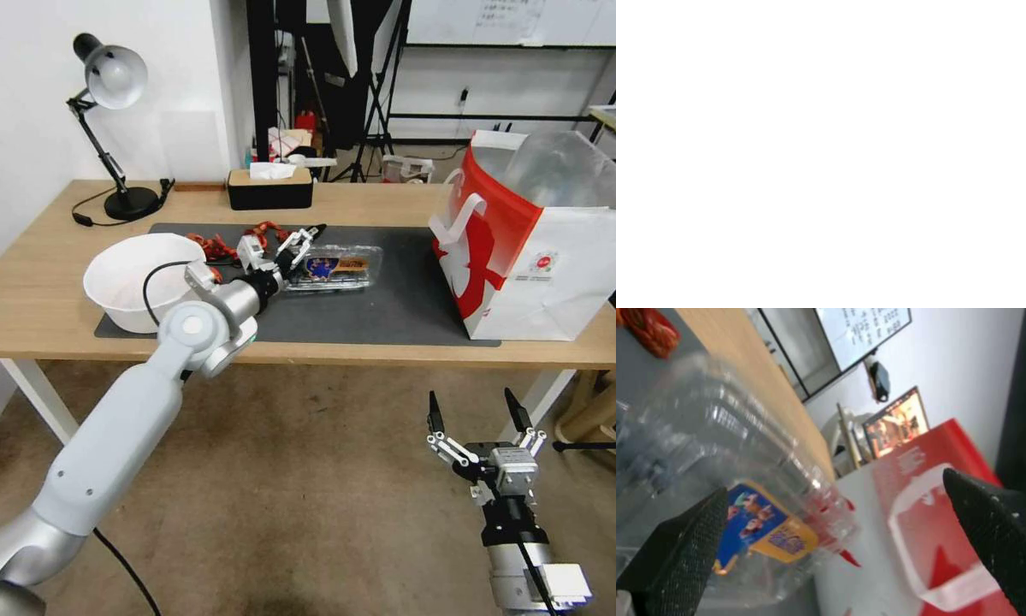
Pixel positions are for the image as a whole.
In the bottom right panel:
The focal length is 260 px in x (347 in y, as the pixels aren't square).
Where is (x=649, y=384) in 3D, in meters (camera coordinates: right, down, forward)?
(-0.161, -0.054, 0.235)

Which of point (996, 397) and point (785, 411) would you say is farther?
point (996, 397)

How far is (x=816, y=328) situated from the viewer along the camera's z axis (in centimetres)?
295.3

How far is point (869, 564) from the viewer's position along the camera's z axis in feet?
1.241

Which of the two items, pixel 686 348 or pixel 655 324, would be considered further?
pixel 686 348

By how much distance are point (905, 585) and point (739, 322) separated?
18.79 inches

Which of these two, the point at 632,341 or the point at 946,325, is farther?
the point at 946,325

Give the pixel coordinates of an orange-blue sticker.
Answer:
[770, 530]

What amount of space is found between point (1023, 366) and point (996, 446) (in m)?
1.195

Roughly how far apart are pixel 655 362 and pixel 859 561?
0.322 meters

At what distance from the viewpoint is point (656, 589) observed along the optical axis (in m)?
0.066

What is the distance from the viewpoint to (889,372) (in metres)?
3.201

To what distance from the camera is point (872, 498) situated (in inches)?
16.54

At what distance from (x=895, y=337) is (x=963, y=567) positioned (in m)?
2.924

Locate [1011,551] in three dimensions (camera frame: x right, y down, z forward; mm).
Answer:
(59, 21, 81)

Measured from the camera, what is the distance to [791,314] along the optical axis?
278.4 cm

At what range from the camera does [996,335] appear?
311.1 centimetres

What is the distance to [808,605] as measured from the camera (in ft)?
1.227
